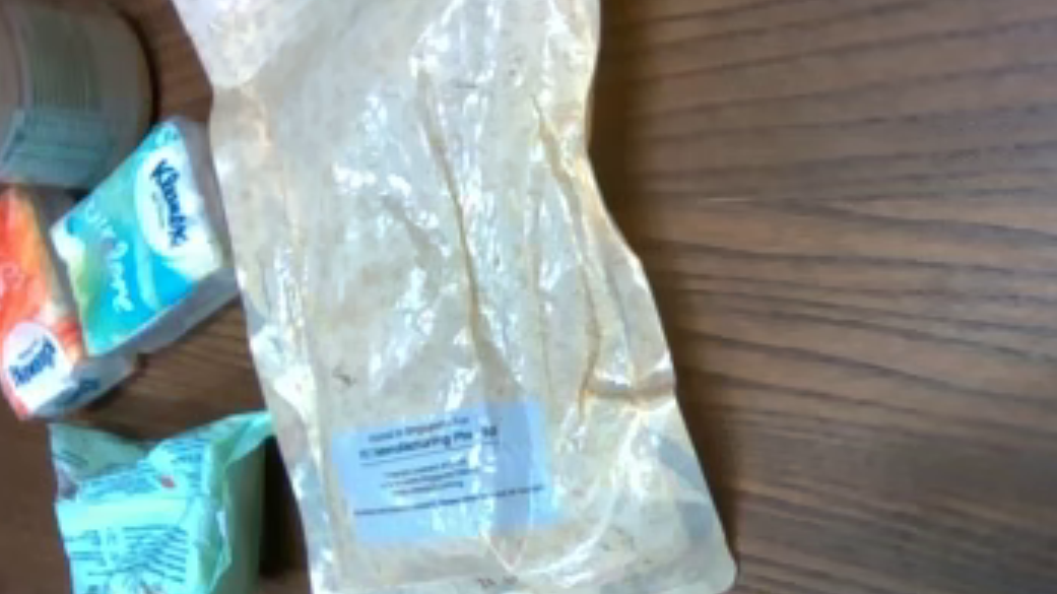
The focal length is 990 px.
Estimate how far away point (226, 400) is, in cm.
34.9
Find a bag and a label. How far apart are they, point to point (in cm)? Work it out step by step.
Bag: pixel (391, 19), depth ≈ 25.4 cm
Label: pixel (446, 476), depth ≈ 26.2 cm
Offset in the image plane ≈ 11.9 cm
Depth offset = 26.2 - 25.4 = 0.8 cm
Straight-line distance = sqrt(offset in the image plane^2 + depth offset^2) = sqrt(11.9^2 + 0.8^2) = 11.9 cm
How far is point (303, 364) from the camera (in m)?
0.291
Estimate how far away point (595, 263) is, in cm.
24.3
